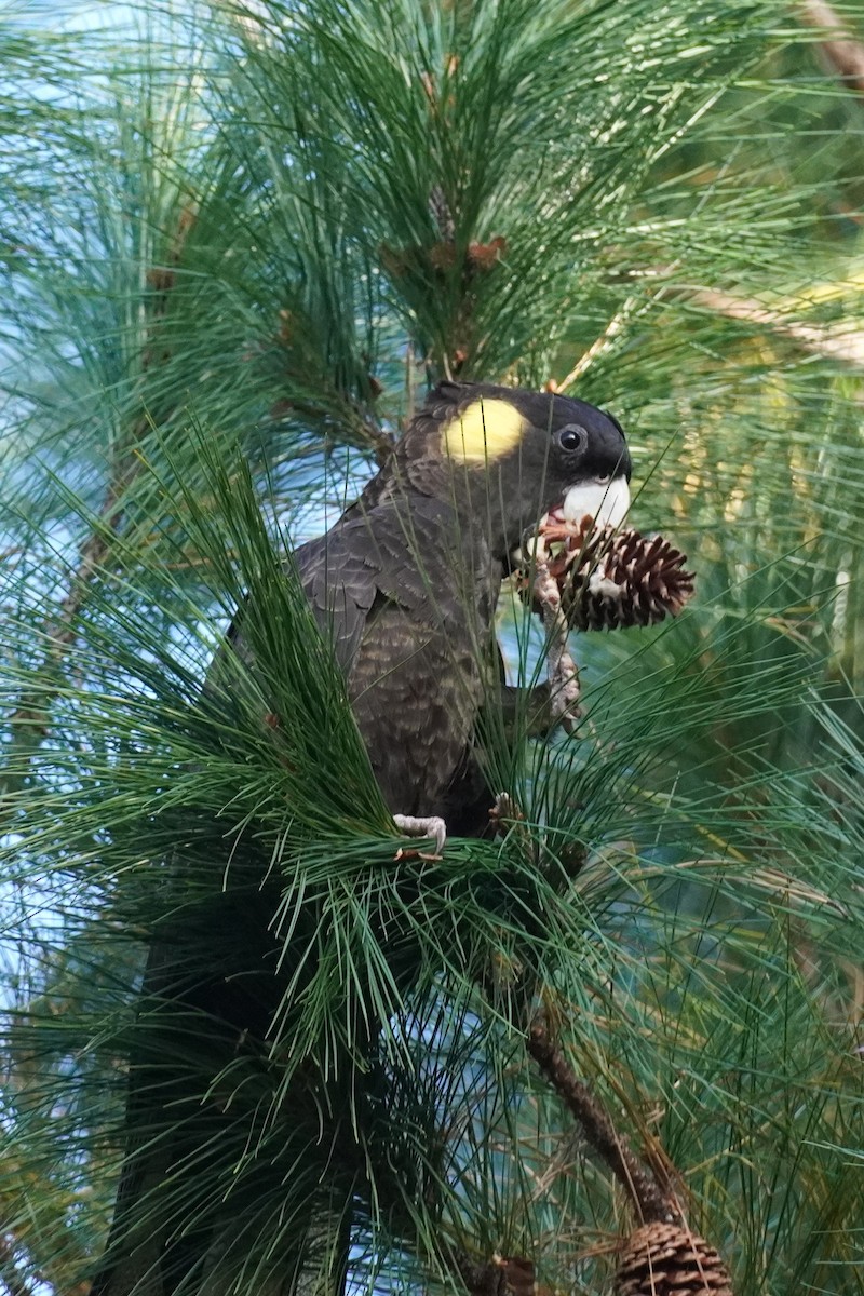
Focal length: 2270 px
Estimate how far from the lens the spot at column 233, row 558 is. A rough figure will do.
104 cm
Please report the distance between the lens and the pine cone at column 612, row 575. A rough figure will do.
116 cm
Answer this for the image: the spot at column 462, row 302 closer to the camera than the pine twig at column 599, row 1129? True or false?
False
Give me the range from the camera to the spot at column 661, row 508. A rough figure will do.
145 cm
